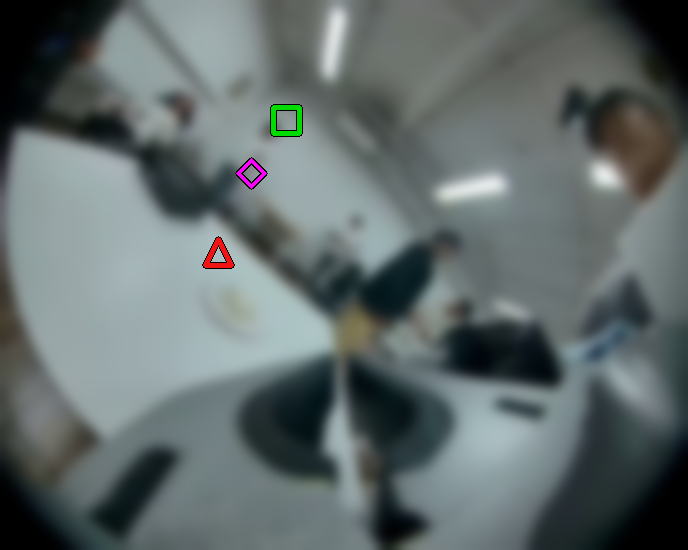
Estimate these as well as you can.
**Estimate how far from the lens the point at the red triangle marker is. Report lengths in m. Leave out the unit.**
0.37

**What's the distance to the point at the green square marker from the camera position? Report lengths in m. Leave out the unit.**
2.61

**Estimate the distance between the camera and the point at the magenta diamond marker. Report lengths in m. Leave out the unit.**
2.82

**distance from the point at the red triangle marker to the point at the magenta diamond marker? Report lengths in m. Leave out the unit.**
3.49

